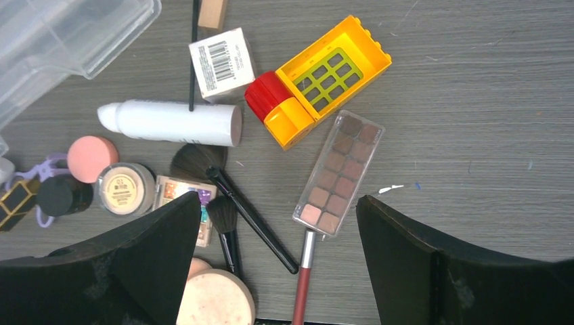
Question: If the screen darkens row by row starting at the bottom, which of the white bottle at (148, 120) or the multicolour palette at (172, 187) goes dark first?
Answer: the multicolour palette

Question: If the next step is backing off from the nude palette at (353, 139), which way, right or left in the camera image, should the gripper head?
Answer: left

